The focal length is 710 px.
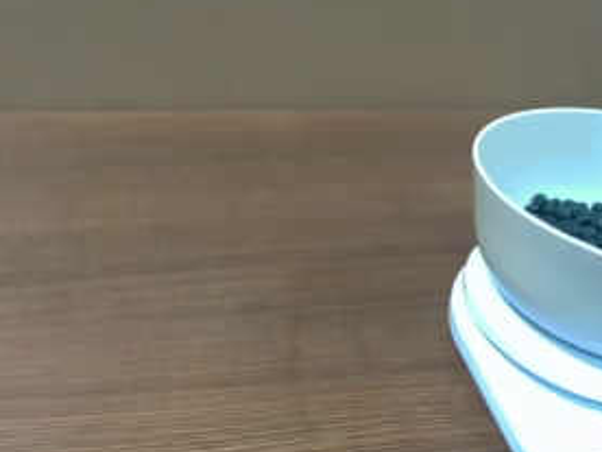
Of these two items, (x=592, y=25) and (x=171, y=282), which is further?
(x=592, y=25)

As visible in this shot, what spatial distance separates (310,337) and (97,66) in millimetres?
333

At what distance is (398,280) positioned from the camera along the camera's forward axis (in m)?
0.42

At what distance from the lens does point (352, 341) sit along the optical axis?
371 mm

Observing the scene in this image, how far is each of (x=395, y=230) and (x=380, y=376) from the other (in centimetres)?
13.6

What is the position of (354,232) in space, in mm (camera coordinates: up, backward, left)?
(-4, -460, -35)

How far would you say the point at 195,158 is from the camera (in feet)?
1.75

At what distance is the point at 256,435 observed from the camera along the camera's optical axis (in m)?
0.32

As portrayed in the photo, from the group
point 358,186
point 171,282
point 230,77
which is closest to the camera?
point 171,282

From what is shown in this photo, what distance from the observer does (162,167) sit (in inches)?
20.40

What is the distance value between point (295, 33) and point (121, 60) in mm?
147

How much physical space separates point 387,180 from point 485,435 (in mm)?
240

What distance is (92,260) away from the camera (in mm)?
416

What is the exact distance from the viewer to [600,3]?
625mm

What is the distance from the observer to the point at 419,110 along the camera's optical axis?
2.139 feet

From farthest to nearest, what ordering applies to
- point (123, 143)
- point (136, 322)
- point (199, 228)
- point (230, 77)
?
point (230, 77)
point (123, 143)
point (199, 228)
point (136, 322)

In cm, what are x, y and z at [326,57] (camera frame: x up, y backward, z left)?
(14.7, -61.2, -2.2)

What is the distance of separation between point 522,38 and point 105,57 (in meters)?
0.37

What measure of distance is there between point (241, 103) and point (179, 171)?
13.0 cm

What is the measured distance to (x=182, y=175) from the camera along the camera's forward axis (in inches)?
20.10

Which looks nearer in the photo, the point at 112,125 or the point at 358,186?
the point at 358,186

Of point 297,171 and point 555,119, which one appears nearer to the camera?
point 555,119

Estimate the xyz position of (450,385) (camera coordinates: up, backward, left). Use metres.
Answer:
(-0.078, -0.349, -0.073)
